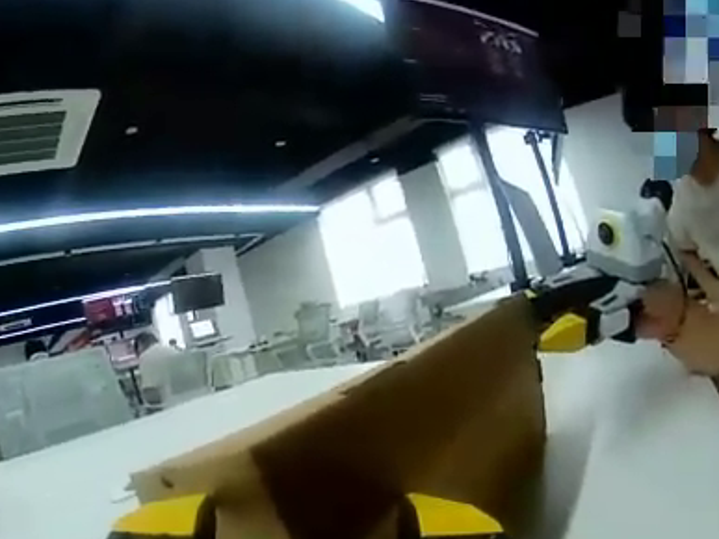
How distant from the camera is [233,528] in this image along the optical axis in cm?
9.7

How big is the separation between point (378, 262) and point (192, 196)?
8.447 ft

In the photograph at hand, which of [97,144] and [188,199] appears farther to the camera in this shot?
[188,199]

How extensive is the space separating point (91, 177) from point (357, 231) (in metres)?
3.58

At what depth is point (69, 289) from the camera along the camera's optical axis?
4546 millimetres

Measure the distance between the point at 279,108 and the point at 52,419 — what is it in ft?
9.88

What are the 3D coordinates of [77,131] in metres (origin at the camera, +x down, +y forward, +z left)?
(-1.004, 1.953, 1.775)

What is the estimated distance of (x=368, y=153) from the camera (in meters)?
4.68

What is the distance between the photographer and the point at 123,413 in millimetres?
978

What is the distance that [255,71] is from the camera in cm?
255.0

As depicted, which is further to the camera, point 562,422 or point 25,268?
point 25,268

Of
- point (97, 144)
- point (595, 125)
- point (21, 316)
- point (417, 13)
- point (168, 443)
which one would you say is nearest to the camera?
point (168, 443)

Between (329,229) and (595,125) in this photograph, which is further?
(329,229)

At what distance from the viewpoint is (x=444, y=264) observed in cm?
464.8

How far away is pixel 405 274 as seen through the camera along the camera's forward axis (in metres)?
5.05

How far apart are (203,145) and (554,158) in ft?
9.51

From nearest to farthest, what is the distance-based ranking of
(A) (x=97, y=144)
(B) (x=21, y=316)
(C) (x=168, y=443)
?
(C) (x=168, y=443) → (A) (x=97, y=144) → (B) (x=21, y=316)

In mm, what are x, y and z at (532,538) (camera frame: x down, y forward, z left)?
(156, 181, -115)

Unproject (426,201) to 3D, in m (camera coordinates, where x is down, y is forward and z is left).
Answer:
(-0.852, 4.784, -0.842)

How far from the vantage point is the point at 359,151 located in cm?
439.4

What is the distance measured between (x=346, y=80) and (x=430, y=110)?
263.6 centimetres

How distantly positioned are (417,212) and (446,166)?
0.71 m

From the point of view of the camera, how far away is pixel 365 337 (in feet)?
12.57
